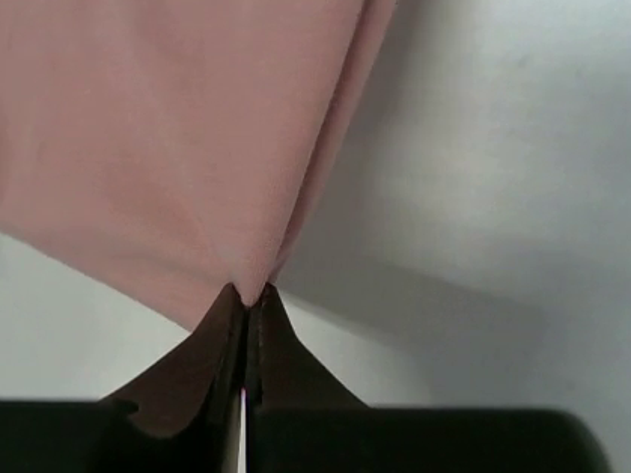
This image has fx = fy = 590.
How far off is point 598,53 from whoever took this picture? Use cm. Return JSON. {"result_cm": 15.0}
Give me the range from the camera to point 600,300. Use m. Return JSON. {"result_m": 0.170}
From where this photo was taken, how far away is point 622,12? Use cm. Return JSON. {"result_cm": 14.5}
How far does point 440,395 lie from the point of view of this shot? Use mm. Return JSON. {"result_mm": 204}
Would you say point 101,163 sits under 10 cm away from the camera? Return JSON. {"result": false}
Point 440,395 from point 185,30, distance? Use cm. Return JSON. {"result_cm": 14.8}
